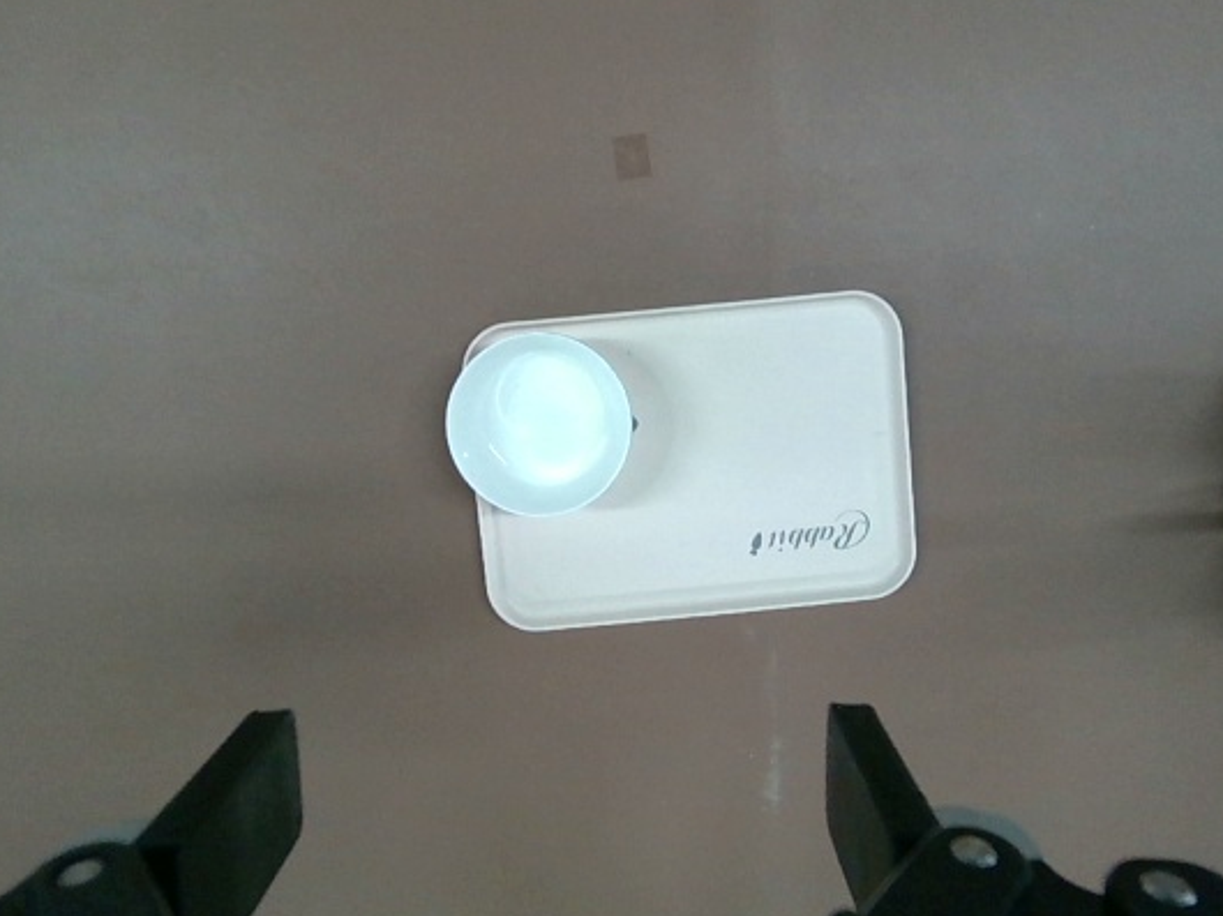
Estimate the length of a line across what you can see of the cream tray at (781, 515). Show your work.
Physical size ≈ 21.9 cm
Edge pixels: (679, 309), (707, 615)
Apparent size = sqrt((707 - 679)^2 + (615 - 309)^2) = 307 px
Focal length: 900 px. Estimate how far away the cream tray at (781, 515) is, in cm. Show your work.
Depth = focal length * physical size / apparent size = 900 * 21.9 / 307 = 64.2 cm
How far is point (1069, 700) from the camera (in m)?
0.651
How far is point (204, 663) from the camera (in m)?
0.644
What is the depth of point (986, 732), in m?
0.653
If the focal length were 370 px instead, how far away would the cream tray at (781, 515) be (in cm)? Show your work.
Depth = focal length * physical size / apparent size = 370 * 21.9 / 307 = 26.4 cm
